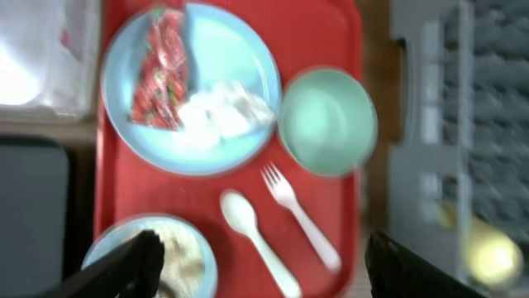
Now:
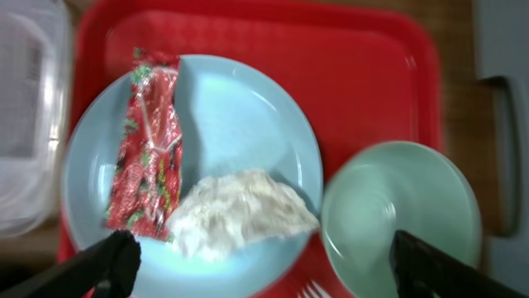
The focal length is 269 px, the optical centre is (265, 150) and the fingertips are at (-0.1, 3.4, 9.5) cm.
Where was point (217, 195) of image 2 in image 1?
[210, 96]
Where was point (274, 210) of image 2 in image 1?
[248, 106]
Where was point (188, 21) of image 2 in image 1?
out of view
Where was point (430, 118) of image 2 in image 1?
[355, 63]
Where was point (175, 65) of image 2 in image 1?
[181, 9]
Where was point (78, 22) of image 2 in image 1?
out of view
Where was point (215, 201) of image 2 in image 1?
[209, 100]
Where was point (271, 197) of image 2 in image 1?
[246, 99]
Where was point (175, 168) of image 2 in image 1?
[181, 80]
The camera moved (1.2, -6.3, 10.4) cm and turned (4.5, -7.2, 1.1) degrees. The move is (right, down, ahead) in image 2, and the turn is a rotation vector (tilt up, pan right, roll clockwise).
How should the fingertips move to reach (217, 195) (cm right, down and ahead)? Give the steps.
Match in image 1: (210, 96)
Lens distortion: small
Without the rotation = (210, 96) rotated by (-4.5, 7.2, -1.1) degrees = (244, 119)
Disparity in y = 119 - 195 = -76 px
Pixels from centre = 119 - 150 = -31 px
Depth = (focal length * move down - pixels from centre * move ahead) / disparity = (269 * (-6.3) - (-31) * 10.4) / (-76) = (-1694.7 - (-322.4)) / (-76) = -1372.3 / (-76) = 18.1 cm
Right of the camera = (x - centre x) * depth / focal length = (217 - 265) * 18.1 / 269 = -3.2 cm
Down from the camera = (y - centre y) * depth / focal length = (195 - 150) * 18.1 / 269 = 3.0 cm
From the fingertips = (right, down, depth) - fingertips = (-3.2, 3.0, 18.1) - (-0.1, 3.4, 9.5) = (-3.1, -0.4, 8.6) cm
Between the fingers? no
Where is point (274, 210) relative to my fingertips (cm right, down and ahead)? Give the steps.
Match in image 1: (248, 106)
Lens distortion: small
Without the rotation = (248, 106) rotated by (-4.5, 7.2, -1.1) degrees = (281, 128)
Disparity in y = 128 - 210 = -82 px
Pixels from centre = 128 - 150 = -22 px
Depth = (focal length * move down - pixels from centre * move ahead) / disparity = (269 * (-6.3) - (-22) * 10.4) / (-82) = (-1694.7 - (-228.8)) / (-82) = -1465.9 / (-82) = 17.9 cm
Right of the camera = (x - centre x) * depth / focal length = (274 - 265) * 17.9 / 269 = 0.6 cm
Down from the camera = (y - centre y) * depth / focal length = (210 - 150) * 17.9 / 269 = 4.0 cm
From the fingertips = (right, down, depth) - fingertips = (0.6, 4.0, 17.9) - (-0.1, 3.4, 9.5) = (0.7, 0.6, 8.4) cm
Between the fingers? no
